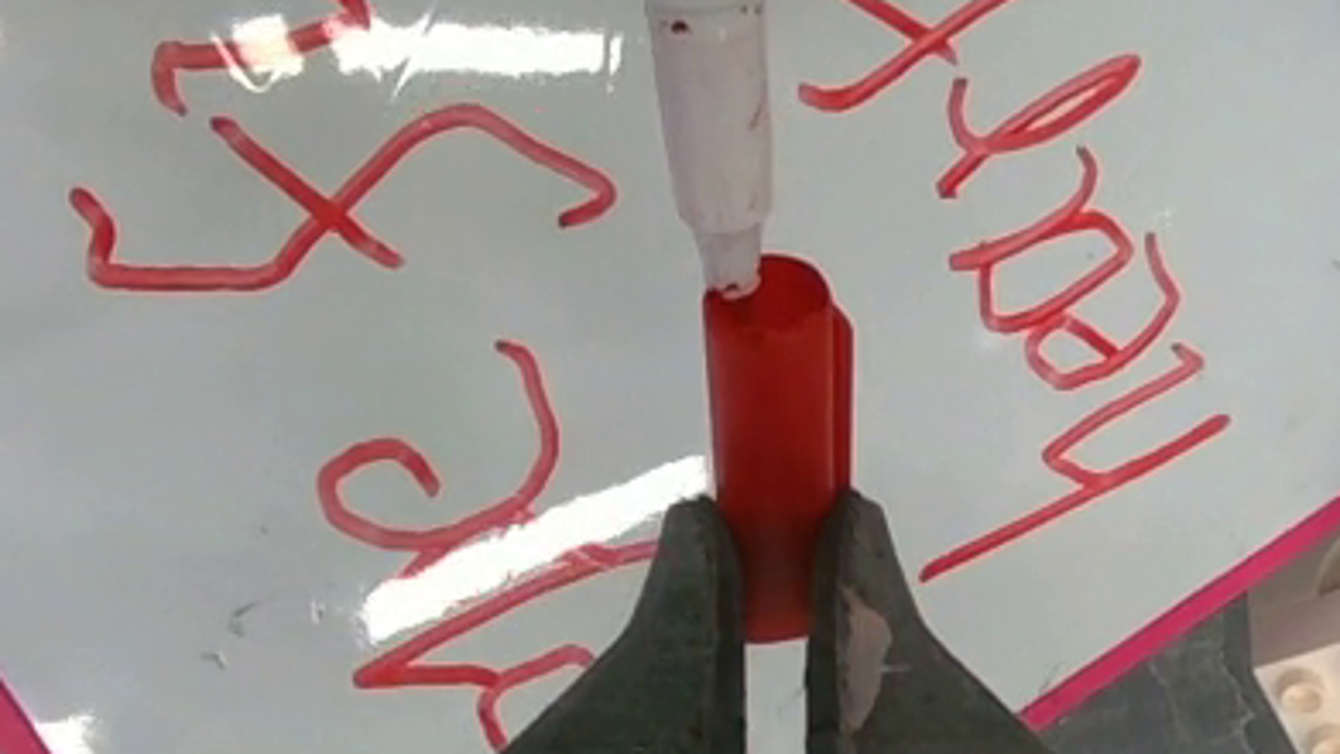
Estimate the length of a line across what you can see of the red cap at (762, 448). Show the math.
Real span ≈ 1.2 cm
Endpoints: (714, 448), (851, 448)
Apparent span = 851 - 714 = 137 px
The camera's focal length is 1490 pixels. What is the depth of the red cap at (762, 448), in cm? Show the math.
Depth = focal length · real span / apparent span = 1490 · 1.2 / 137 = 13.1 cm
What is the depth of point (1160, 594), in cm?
30.4
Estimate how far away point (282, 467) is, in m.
0.223
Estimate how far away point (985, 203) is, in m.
0.266
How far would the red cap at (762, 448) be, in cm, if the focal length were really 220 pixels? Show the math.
Depth = focal length · real span / apparent span = 220 · 1.2 / 137 = 1.9 cm
